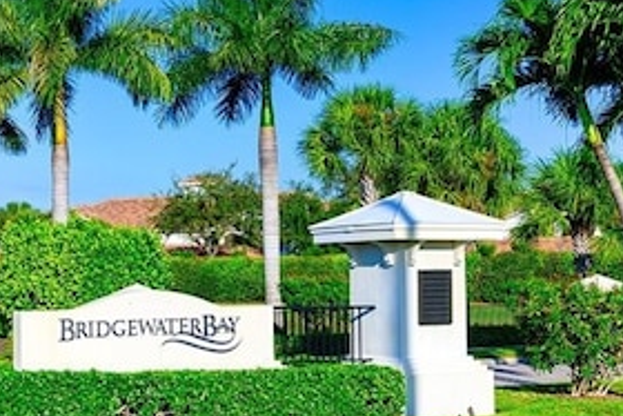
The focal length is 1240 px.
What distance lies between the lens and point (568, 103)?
72.4 ft

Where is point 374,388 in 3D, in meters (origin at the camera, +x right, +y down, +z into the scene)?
(0.80, 2.29, 15.81)

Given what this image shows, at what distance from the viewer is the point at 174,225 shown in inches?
2635

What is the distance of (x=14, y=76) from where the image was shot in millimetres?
30706

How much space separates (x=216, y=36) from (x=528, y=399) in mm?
16168

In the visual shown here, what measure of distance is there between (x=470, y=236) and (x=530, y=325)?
7.92 feet

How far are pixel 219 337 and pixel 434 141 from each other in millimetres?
33484

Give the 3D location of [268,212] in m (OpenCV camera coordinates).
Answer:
(-1.13, 0.12, 32.10)

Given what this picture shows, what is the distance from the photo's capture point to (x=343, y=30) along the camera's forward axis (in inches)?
1265

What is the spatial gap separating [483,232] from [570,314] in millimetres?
2234

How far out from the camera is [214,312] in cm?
1576

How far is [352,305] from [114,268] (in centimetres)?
1516

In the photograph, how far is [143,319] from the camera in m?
15.6

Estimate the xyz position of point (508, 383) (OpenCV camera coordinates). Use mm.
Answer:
(3606, 3235, 23055)

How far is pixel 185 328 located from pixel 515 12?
8.81m

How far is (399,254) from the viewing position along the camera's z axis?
16.8 metres

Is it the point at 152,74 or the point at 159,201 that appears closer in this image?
the point at 152,74

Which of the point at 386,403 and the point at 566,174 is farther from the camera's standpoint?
the point at 566,174

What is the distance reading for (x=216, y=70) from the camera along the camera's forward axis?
31.9m

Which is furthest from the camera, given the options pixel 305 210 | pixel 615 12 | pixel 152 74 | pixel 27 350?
pixel 305 210

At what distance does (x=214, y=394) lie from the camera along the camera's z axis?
1494 cm

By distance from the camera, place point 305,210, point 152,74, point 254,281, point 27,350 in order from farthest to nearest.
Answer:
point 305,210 > point 254,281 > point 152,74 > point 27,350

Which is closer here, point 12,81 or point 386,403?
point 386,403
